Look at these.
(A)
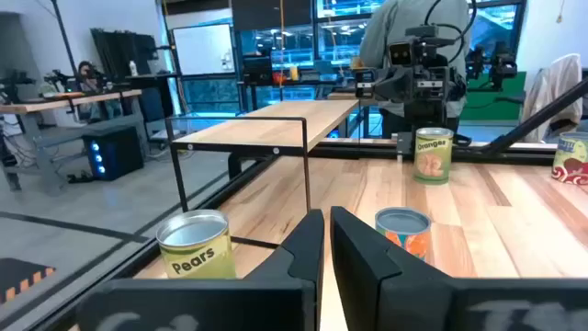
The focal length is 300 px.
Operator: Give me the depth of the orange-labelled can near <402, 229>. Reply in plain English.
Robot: Estimated at 34.2 cm.
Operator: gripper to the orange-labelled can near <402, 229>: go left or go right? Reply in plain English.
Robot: From what I can see, right.
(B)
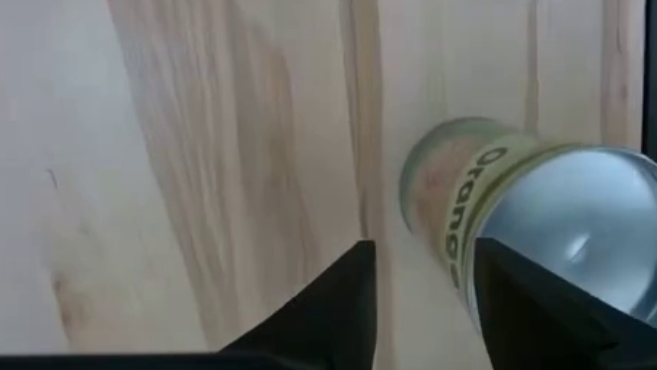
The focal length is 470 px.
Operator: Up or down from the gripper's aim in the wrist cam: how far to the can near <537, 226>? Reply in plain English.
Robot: Looks like 0.3 cm up.
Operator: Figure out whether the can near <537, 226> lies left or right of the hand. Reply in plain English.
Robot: Right!
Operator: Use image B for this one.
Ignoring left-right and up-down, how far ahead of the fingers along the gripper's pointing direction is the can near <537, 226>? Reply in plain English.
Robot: Roughly 1.2 cm.
